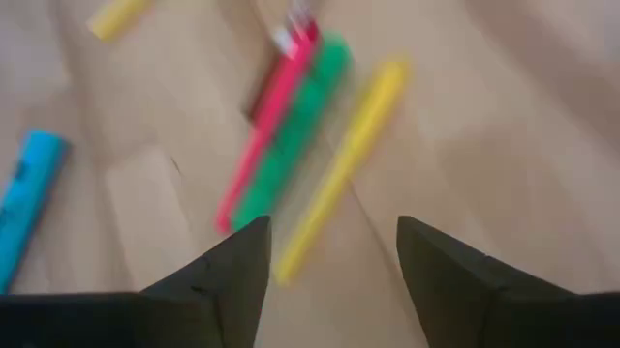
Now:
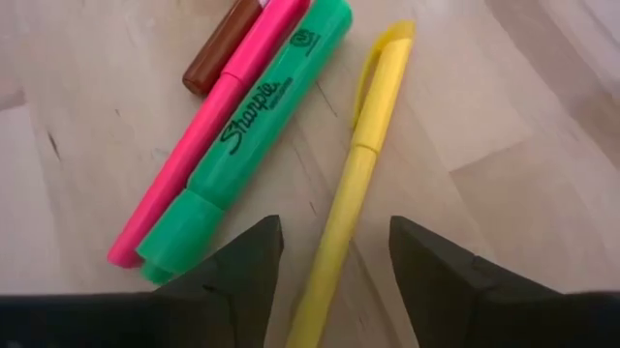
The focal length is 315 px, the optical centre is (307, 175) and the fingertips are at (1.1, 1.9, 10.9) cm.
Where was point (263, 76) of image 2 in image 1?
[297, 107]
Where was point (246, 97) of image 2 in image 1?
[284, 120]
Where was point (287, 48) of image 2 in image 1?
[307, 84]
